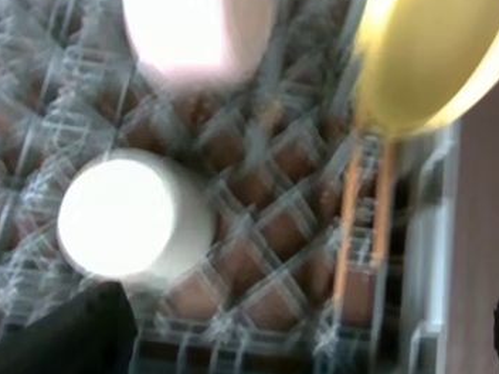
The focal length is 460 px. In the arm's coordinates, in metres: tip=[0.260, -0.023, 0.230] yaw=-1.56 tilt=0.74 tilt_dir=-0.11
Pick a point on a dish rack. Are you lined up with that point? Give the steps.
Dish rack: at (3, 92)
Going straight down, the gripper lands at: (274, 283)
Gap right in the picture ≈ -0.201 m
Gap up in the picture ≈ 0.128 m
Picture right, in the arm's axes = (cos(yaw), sin(yaw)) = (cos(-1.56), sin(-1.56)) = (0.011, -1.000)
Picture up, in the arm's axes = (-sin(yaw), cos(yaw)) = (1.000, 0.011)
Move = gap right · picture right + gap up · picture up = -0.201 · (0.011, -1.000) + 0.128 · (1.000, 0.011) = (0.126, 0.202) m
Target = tip + move = (0.260, -0.023) + (0.126, 0.202) = (0.386, 0.179) m
Distance to move = √(0.126² + 0.202²) = 0.238 m
Lined up (within 0.02 m)? 0.238 ≥ 0.02, so no
